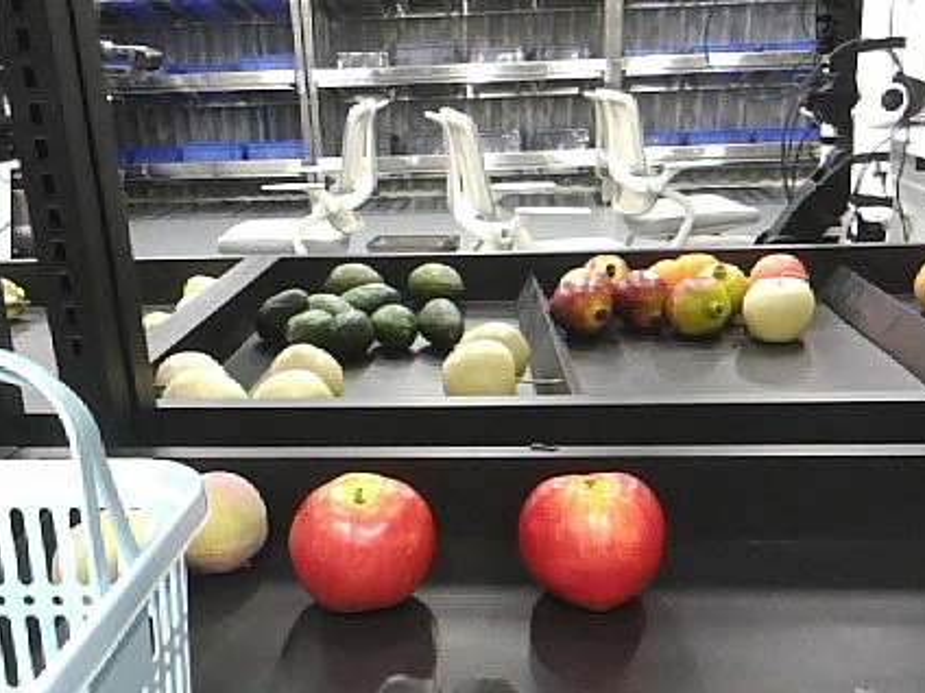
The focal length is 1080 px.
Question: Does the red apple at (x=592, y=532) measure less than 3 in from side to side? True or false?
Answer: False

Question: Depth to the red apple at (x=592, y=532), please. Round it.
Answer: 69 cm

